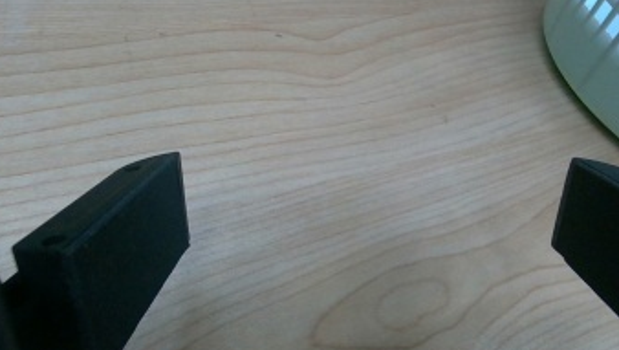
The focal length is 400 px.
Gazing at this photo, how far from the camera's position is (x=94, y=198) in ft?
0.24

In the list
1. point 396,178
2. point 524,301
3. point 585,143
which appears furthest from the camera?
point 585,143

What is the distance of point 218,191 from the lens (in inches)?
5.16

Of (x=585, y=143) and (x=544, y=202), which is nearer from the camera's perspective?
(x=544, y=202)

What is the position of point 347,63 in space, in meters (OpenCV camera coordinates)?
(0.017, -0.050, 0.173)

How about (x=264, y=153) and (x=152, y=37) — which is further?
(x=152, y=37)

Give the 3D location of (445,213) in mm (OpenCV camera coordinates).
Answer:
(48, 13, 137)

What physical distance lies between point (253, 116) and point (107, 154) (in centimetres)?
5.1

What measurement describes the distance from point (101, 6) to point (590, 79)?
0.22m

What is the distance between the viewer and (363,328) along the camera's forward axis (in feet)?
0.37

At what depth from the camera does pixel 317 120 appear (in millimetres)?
153

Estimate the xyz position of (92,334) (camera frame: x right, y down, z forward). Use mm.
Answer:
(-33, 24, 64)

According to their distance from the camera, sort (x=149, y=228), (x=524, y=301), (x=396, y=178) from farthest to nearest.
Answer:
(x=396, y=178) > (x=524, y=301) > (x=149, y=228)

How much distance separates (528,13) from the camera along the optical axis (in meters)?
0.22

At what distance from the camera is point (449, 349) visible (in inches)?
4.40

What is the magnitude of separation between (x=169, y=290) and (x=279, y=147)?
5.9 cm

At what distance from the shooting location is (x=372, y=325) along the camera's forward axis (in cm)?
11.3

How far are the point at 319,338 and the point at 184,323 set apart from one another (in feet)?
0.12

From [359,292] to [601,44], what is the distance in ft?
0.48

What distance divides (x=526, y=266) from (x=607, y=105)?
0.09 metres

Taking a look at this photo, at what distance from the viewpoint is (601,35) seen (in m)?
0.16

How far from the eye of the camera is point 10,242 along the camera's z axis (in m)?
0.12

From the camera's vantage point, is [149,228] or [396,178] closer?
[149,228]
